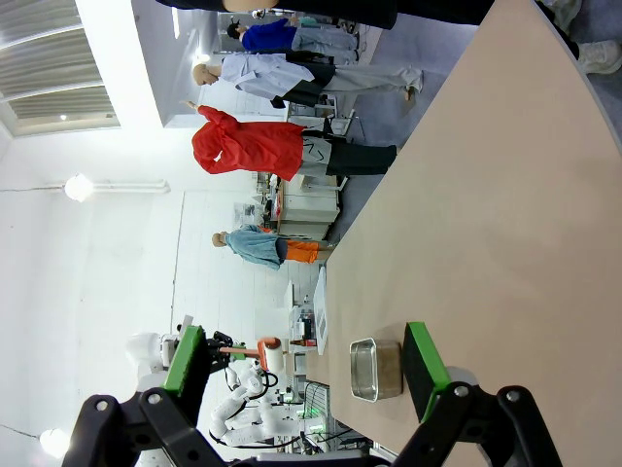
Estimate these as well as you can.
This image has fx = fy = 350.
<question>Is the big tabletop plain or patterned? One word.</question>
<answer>Plain</answer>
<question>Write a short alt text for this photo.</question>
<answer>A sideways view past a gripper's green-lined jaws shows a metal container on a table, with people standing in a white room behind.</answer>
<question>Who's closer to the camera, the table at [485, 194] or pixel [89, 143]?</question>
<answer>The table at [485, 194]</answer>
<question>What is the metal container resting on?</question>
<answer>A plain, light tan tabletop</answer>
